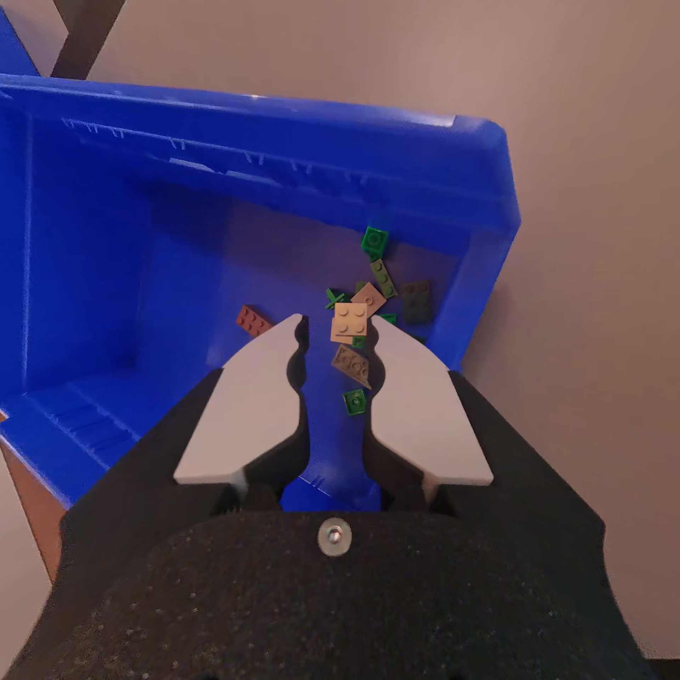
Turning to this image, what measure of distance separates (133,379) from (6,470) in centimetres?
18.3

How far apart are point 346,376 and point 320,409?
0.03 m

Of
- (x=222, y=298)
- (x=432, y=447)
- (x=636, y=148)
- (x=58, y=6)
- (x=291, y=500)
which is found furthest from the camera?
(x=58, y=6)

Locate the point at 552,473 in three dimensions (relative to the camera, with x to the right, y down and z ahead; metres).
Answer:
(0.047, 0.030, 0.064)

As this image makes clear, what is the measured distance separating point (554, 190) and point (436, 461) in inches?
5.93

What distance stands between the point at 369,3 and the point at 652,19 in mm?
136

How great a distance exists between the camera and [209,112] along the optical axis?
95mm

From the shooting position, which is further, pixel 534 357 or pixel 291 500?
pixel 291 500

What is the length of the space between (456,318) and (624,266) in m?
0.09

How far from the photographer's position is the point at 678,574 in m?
0.14

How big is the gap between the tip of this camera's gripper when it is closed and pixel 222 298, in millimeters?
131

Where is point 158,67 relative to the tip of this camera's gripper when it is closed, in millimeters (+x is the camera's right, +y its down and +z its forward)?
(-147, -214, 90)

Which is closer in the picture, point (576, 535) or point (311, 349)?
point (576, 535)

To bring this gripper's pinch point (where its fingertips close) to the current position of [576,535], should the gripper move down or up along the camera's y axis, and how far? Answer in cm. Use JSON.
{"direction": "down", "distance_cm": 4.6}

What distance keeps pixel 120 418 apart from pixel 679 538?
350mm

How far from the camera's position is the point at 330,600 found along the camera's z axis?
42 mm

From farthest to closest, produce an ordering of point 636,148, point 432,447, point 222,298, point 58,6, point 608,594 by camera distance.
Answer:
point 58,6
point 222,298
point 636,148
point 432,447
point 608,594

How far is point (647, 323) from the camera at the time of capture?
5.18 inches

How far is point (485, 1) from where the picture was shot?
5.60 inches

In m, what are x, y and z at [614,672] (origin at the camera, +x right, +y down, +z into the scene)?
(0.037, 0.045, 0.038)

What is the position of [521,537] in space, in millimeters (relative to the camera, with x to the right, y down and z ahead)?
(34, 37, 53)

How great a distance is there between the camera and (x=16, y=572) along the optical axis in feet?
1.06

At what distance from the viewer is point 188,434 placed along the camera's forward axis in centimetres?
7.0

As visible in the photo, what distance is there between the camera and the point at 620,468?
141mm

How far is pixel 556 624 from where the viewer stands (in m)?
0.04

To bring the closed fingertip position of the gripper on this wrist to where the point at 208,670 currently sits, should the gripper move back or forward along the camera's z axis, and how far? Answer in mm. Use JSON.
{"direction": "back", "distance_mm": 107}

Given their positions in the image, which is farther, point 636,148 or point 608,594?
point 636,148
